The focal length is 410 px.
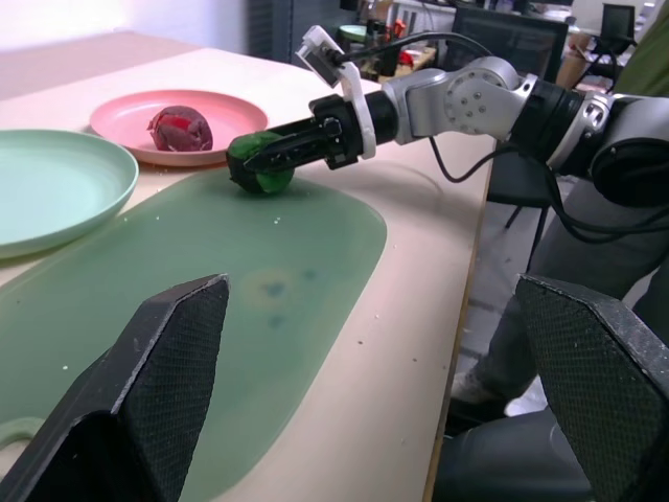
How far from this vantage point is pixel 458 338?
0.278 metres

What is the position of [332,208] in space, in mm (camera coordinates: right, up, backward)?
(-2, 39, -384)

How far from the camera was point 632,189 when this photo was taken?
0.314 meters

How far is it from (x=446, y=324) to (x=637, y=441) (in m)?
0.227

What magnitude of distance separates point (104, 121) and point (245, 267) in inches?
11.20

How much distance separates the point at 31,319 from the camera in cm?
24.3

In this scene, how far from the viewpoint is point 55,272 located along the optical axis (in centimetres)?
27.8

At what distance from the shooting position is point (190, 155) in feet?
1.310

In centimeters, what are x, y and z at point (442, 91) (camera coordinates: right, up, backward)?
(9.4, 13.9, -35.9)

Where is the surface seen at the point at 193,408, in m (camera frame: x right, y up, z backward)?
(-0.027, -0.030, -0.077)

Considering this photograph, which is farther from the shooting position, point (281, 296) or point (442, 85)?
point (442, 85)

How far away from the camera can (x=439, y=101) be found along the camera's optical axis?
14.33 inches

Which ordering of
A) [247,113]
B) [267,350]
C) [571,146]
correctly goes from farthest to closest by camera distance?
[247,113]
[571,146]
[267,350]

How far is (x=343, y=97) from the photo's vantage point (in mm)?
367

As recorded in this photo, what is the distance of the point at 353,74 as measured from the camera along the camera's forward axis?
1.141ft

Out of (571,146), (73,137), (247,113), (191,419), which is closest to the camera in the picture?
(191,419)

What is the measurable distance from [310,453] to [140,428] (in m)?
0.161

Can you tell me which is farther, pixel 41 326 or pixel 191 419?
pixel 41 326

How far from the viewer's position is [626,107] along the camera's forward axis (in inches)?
12.78

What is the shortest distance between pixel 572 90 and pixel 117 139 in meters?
0.438

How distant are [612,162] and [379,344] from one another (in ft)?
0.734

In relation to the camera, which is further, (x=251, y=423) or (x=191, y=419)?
(x=251, y=423)

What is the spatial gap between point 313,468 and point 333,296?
0.120 m
